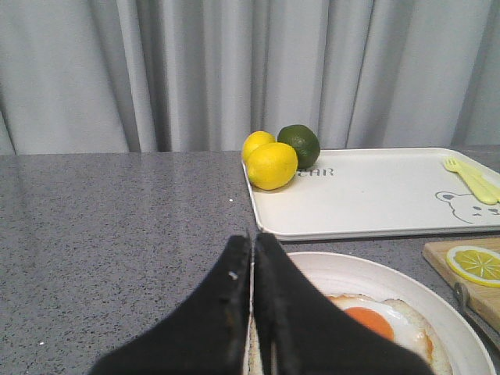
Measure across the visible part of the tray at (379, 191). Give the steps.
Physical size ≈ 31.1 cm
Edge pixels: (251, 198), (466, 187)
Size in pixels = √((466 - 251)² + (198 - 187)²) = 215 px
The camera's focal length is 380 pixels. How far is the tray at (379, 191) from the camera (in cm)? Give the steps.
Depth = focal length × physical size / size in pixels = 380 × 31.1 / 215 = 55.0 cm
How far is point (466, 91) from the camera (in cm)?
72.1
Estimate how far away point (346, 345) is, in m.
0.061
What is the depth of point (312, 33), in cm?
64.3
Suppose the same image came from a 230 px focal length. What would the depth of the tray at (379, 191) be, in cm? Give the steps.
Depth = focal length × physical size / size in pixels = 230 × 31.1 / 215 = 33.3 cm
